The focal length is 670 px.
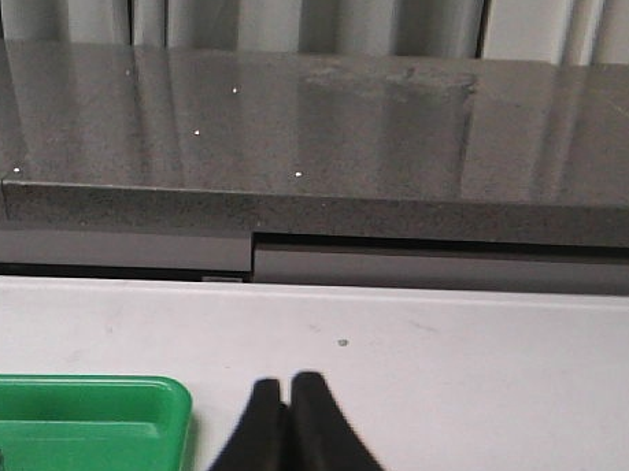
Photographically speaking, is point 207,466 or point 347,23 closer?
point 207,466

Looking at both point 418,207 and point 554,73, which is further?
point 554,73

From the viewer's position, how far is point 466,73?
106.2 centimetres

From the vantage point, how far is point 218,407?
48.7cm

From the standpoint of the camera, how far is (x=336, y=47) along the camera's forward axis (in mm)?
1207

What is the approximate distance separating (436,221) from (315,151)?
16.0 centimetres

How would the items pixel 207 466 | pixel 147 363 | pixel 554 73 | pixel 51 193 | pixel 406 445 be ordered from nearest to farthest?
pixel 207 466 < pixel 406 445 < pixel 147 363 < pixel 51 193 < pixel 554 73

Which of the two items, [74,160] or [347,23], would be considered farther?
[347,23]

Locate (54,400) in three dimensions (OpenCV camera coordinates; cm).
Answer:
(-18.1, 11.5, 46.2)

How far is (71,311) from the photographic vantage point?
1.924ft

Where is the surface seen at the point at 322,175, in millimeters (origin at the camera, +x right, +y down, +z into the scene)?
(8, -57, 643)

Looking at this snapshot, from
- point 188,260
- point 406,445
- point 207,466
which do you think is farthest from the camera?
point 188,260

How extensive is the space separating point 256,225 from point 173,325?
117 mm

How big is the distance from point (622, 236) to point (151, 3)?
0.83 m

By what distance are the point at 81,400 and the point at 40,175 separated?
9.45 inches

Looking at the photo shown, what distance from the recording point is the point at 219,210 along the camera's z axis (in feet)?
1.99

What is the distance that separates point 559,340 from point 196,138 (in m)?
0.41

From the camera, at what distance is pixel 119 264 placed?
646 millimetres

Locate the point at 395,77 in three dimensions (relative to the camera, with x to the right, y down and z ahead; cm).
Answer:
(11.9, -23.5, 101.2)

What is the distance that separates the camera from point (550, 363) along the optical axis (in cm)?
56.0

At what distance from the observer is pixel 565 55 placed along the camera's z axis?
115.9 cm

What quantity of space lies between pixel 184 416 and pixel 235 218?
0.22 m

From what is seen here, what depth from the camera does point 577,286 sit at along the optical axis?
666mm
